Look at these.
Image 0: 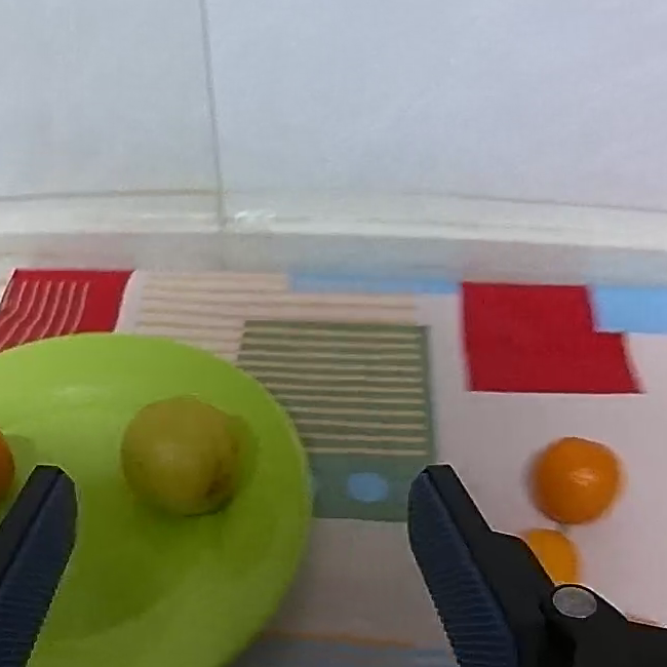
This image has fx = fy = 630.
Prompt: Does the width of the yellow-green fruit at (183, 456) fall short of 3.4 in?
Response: Yep.

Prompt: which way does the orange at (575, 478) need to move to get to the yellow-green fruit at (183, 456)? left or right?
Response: Left.

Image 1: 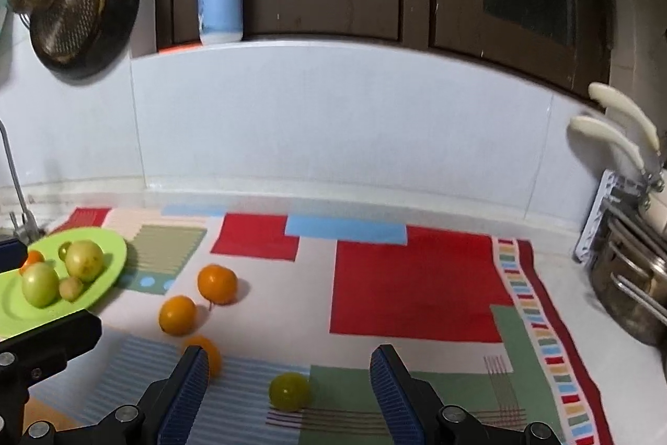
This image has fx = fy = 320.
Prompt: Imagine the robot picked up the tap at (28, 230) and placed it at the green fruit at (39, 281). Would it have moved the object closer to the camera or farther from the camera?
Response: Closer.

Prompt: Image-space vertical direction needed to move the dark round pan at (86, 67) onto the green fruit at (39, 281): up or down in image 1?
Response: Down.

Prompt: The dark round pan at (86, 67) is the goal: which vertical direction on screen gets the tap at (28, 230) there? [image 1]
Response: Up.

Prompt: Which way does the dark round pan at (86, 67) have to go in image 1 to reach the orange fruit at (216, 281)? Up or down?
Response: Down.

